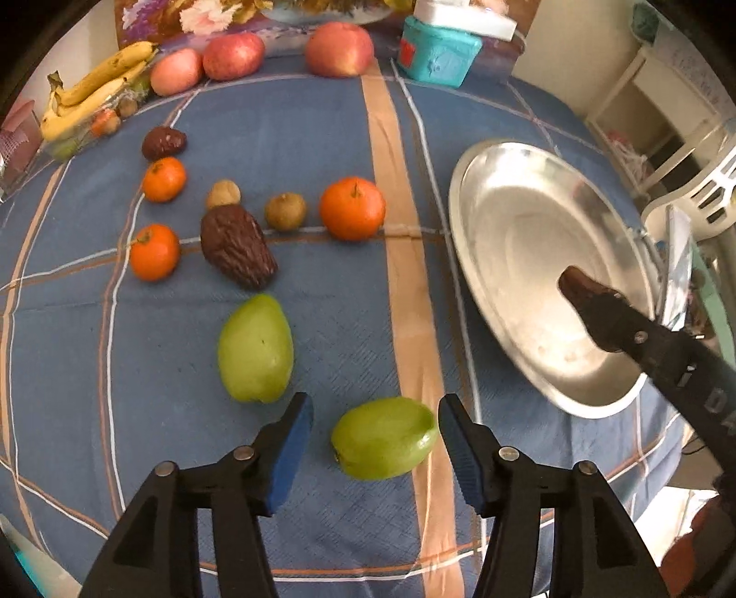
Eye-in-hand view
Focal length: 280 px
Camera distance of the spot at (250,324), in mm?
Answer: The z-distance from the camera to the spot at (250,324) is 117 mm.
So how far is the spot at (444,236) from the spot at (209,435), in mm?
Answer: Taking depth into account, the spot at (444,236) and the spot at (209,435) are 188 mm apart.
Distance of the spot at (376,470) relative to the spot at (241,374), in mm?
Answer: The real-world distance between the spot at (241,374) and the spot at (376,470) is approximately 71 mm.
